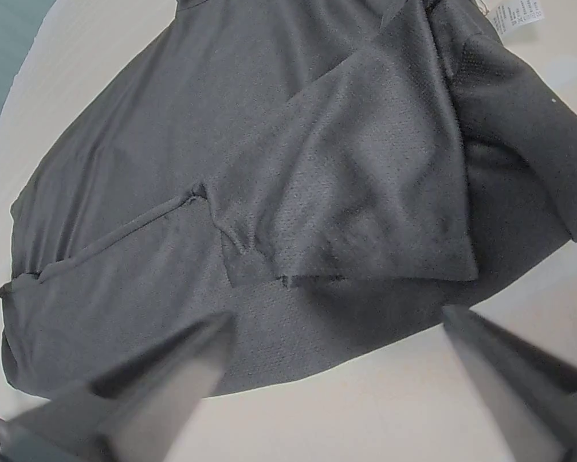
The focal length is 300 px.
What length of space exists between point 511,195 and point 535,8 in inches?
3.54

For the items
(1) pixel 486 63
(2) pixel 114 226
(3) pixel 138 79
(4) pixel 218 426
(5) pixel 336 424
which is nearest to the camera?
(1) pixel 486 63

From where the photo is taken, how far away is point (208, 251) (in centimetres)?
16.9

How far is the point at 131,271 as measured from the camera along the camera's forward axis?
0.20 metres

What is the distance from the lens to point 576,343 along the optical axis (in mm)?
82

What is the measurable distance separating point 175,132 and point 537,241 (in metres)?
0.22

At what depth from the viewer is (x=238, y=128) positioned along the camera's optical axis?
0.17m

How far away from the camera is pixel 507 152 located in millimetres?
92

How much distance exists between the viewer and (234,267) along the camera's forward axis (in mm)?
149

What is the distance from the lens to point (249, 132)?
0.17 metres

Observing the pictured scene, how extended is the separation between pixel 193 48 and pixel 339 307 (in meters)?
0.23

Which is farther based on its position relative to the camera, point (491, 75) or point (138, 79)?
point (138, 79)

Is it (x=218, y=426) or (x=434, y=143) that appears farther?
(x=218, y=426)

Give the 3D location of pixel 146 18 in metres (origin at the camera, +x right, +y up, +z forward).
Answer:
(-0.192, 0.256, 0.299)

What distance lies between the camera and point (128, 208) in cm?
21.7

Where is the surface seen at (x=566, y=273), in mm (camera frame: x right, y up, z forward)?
(105, -23, 87)

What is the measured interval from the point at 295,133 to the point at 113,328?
0.19m

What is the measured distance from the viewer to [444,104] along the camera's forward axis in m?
0.10

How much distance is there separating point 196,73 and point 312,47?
103mm

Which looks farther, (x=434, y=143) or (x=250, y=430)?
(x=250, y=430)

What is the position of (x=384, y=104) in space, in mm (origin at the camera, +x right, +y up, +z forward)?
(43, 56, 121)

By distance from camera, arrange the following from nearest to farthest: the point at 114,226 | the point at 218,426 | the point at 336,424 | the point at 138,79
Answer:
the point at 336,424 → the point at 218,426 → the point at 114,226 → the point at 138,79

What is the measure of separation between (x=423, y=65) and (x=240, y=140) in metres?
0.11
